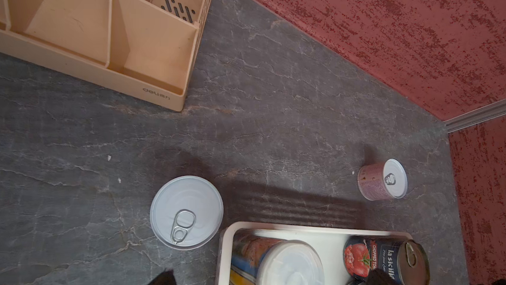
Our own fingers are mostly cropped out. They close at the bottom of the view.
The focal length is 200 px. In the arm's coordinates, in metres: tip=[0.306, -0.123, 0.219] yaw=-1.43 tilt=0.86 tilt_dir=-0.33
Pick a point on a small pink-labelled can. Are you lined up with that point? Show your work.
Small pink-labelled can: at (383, 179)
Spot straight below the gripper: (201, 246)
Gap right in the image ≈ 0.321 m
Gap up in the image ≈ 0.104 m
Image right, in the arm's axes = (cos(yaw), sin(yaw)) = (cos(-1.43), sin(-1.43)) = (0.140, -0.990)
Image up, in the arm's axes = (-sin(yaw), cos(yaw)) = (0.990, 0.140)
Move = gap right × image right + gap up × image up = 0.321 × (0.140, -0.990) + 0.104 × (0.990, 0.140) = (0.148, -0.303) m
Goal = tip + move = (0.306, -0.123) + (0.148, -0.303) = (0.454, -0.426) m
Distance to move = √(0.148² + (-0.303)²) = 0.337 m
Lined up (within 0.02 m)? 0.337 ≥ 0.02, so no
